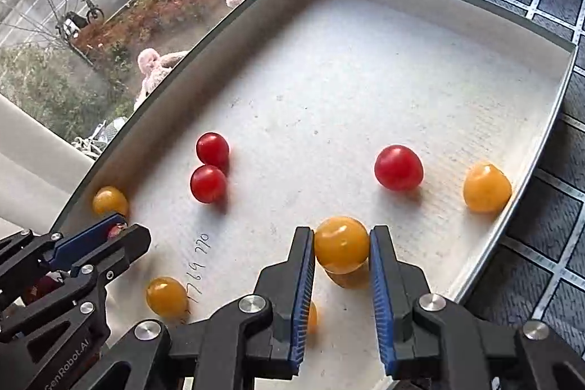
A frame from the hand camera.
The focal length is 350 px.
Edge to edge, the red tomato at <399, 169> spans one inch.
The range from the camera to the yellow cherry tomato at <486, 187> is six inches.
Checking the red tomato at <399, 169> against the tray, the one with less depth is the red tomato.
